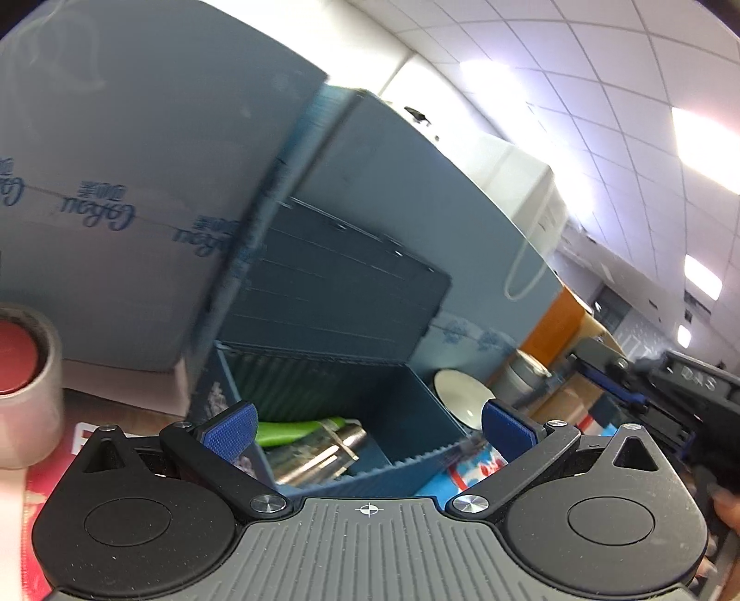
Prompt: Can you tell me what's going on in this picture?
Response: A gripper with two blue-padded fingers faces an open dark blue box holding a green item and a shiny, clear-looking one, with grey-blue panels behind it and a bright tiled ceiling above.

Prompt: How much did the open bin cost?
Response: The photo can't tell me that.

Prompt: Is the separation between the spot at pixel (474,455) and the camera under 24 centimeters?
Response: no

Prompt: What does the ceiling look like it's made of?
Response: It seems to be made of pale square panels with bright lights set into them.

